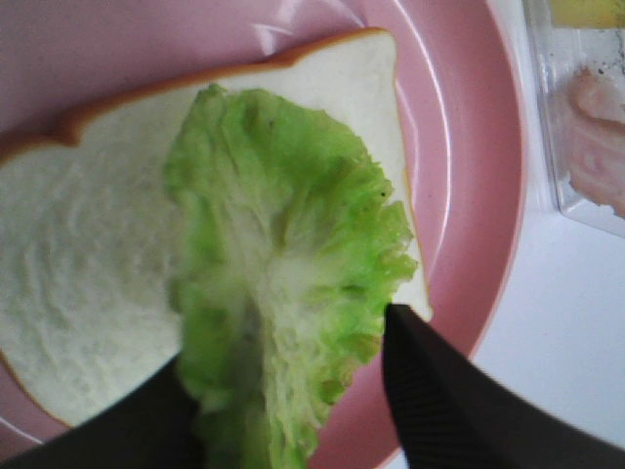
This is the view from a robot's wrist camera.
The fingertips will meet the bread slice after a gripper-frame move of five centimetres left, three centimetres up and one centimetre forward.
